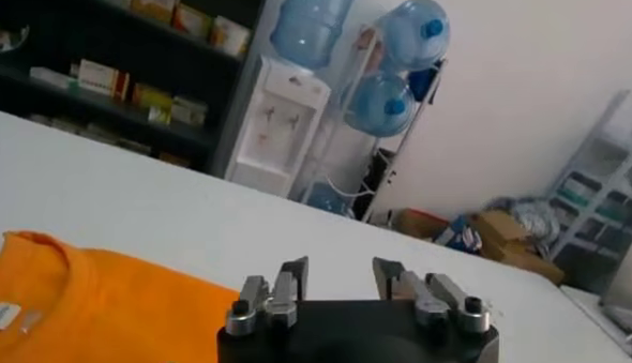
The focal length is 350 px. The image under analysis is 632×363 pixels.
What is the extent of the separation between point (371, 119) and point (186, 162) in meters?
0.949

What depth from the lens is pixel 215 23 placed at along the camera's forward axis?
1.475 meters

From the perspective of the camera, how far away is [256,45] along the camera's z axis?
158.7cm

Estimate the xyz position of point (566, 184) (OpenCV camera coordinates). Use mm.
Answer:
(1657, 21, 2248)

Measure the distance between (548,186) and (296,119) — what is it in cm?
187.3

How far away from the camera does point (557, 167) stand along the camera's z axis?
88.12 inches

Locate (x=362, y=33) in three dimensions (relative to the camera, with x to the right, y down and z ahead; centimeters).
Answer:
(19.7, -61.8, 146.8)

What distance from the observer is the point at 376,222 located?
7.140ft

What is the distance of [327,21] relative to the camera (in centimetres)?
137.8

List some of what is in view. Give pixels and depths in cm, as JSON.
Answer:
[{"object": "orange shirt", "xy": [101, 317], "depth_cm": 26.3}]

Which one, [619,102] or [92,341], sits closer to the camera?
[92,341]

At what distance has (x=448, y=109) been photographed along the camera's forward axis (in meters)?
1.947

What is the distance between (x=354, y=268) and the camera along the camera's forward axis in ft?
1.569

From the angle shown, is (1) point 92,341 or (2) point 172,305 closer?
(1) point 92,341

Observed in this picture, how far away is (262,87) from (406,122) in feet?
2.021

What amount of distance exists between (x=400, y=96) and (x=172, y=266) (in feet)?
4.311

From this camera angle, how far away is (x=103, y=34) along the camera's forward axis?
152.4 centimetres

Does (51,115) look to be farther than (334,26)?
Yes
